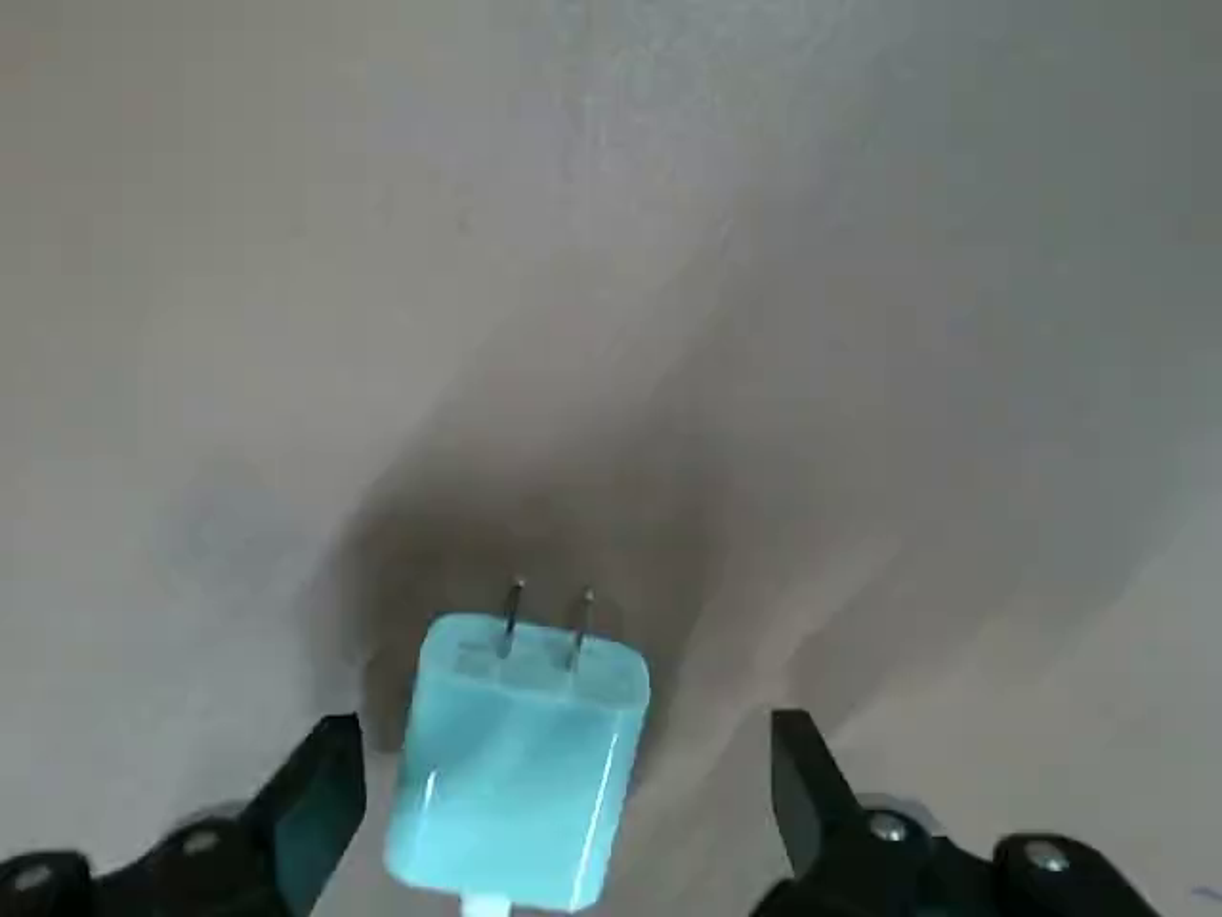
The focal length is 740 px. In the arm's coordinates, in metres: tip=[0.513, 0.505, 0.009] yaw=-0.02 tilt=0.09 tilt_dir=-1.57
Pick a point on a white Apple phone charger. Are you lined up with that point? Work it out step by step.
White Apple phone charger: pixel (518, 755)
Where the gripper would land: (573, 720)
Gap right in the image ≈ -0.007 m
Gap up in the image ≈ 0.011 m (measured in the arm's xy plane; from this camera angle, the point appears below the landing spot)
Image right, in the arm's axes = (cos(yaw), sin(yaw)) = (cos(-0.02), sin(-0.02)) = (1.000, -0.020)
Image up, in the arm's axes = (-sin(yaw), cos(yaw)) = (0.020, 1.000)
Move = gap right × image right + gap up × image up = -0.007 × (1.000, -0.020) + 0.011 × (0.020, 1.000) = (-0.007, 0.011) m
Target = tip + move = (0.513, 0.505) + (-0.007, 0.011) = (0.506, 0.516) m
Distance to move = √((-0.007)² + 0.011²) = 0.013 m
Lined up (within 0.02 m)? 0.013 < 0.02, so yes
